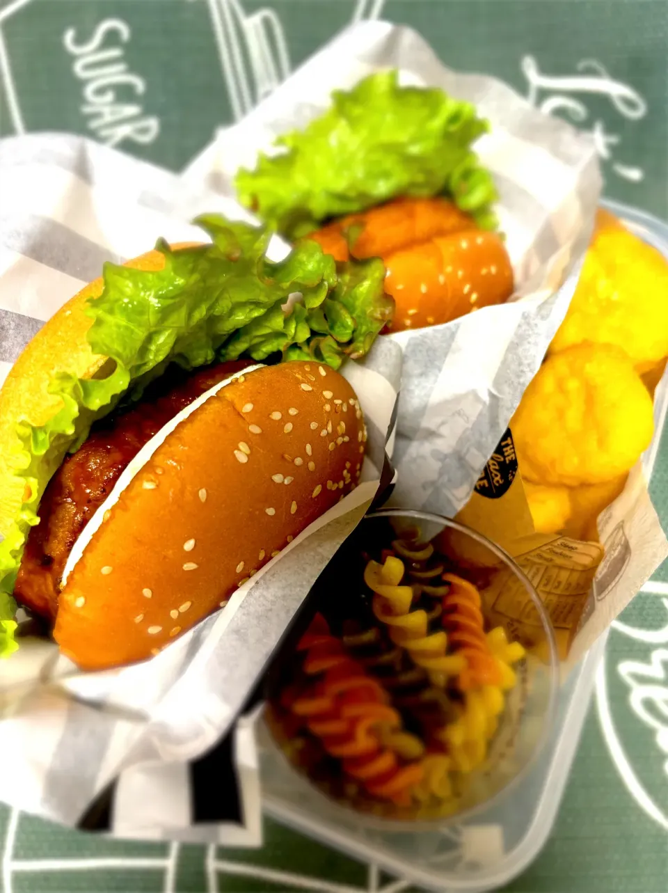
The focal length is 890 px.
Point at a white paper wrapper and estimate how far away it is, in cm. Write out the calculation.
Pixel: (536, 243)
Edge pixels: (380, 21), (465, 500)
Size in pixels = √((465 − 380)² + (500 − 21)²) = 486 px
Real size ≈ 16.0 cm
Depth = focal length × real size ÷ size in pixels = 890 × 16.0 ÷ 486 = 29.3 cm
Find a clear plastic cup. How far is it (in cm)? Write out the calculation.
Pixel: (517, 707)
Edge pixels: (367, 830), (493, 543)
Size in pixels = √((493 − 367)² + (830 − 543)²) = 313 px
Real size ≈ 7.8 cm
Depth = focal length × real size ÷ size in pixels = 890 × 7.8 ÷ 313 = 22.2 cm
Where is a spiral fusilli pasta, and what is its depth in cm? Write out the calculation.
Pixel: (355, 720)
Edge pixels: (304, 636), (407, 802)
Size in pixels = √((407 − 304)² + (802 − 636)²) = 195 px
Real size ≈ 4.5 cm
Depth = focal length × real size ÷ size in pixels = 890 × 4.5 ÷ 195 = 20.5 cm
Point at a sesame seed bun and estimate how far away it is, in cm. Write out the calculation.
Pixel: (209, 509)
Edge pixels: (65, 651), (343, 378)
Size in pixels = √((343 − 65)² + (651 − 378)²) = 390 px
Real size ≈ 8.9 cm
Depth = focal length × real size ÷ size in pixels = 890 × 8.9 ÷ 390 = 20.3 cm
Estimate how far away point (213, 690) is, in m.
0.191
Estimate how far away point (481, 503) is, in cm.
25.6
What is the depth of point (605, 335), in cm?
25.2
